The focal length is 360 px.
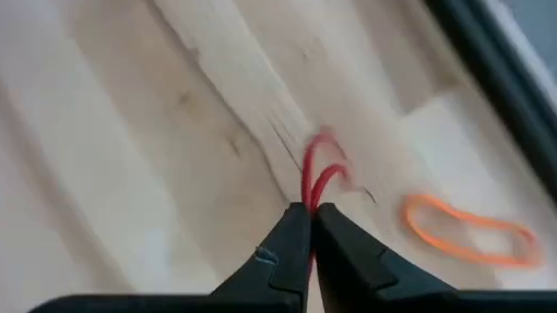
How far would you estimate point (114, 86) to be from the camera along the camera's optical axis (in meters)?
0.194

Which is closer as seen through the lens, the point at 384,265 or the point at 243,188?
the point at 384,265

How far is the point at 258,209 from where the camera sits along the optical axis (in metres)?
0.192

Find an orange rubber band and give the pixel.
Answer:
(471, 235)

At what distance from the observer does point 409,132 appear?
7.90 inches

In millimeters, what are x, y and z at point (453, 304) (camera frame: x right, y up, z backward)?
(19, -16, -37)

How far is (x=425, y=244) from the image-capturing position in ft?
0.642

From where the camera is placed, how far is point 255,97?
19.8 centimetres

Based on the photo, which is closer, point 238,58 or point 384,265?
point 384,265

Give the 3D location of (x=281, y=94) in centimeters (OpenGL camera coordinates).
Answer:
(0.2, 3.5, -19.8)

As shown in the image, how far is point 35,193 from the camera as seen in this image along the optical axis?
186 millimetres

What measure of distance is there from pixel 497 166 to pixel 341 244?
169 mm

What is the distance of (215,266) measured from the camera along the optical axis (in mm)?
189

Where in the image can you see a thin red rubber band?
(317, 175)

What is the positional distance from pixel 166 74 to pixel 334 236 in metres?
0.151

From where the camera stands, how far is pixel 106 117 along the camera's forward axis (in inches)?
7.56

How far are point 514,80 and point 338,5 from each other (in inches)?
4.16
